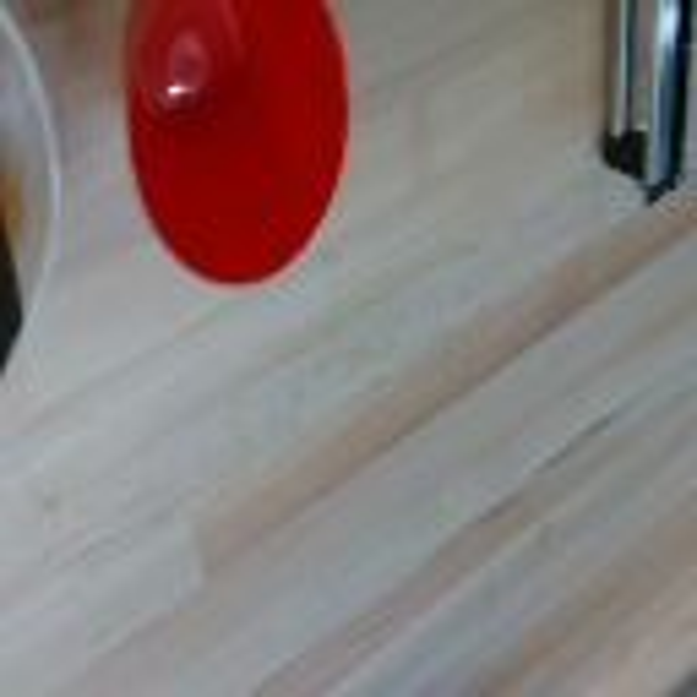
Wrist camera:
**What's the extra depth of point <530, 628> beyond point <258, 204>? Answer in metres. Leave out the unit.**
0.245

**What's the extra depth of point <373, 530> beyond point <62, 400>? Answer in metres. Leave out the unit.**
0.108

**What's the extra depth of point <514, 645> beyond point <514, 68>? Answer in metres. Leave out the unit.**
0.155

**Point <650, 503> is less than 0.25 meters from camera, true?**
No

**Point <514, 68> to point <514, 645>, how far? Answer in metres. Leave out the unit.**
0.321

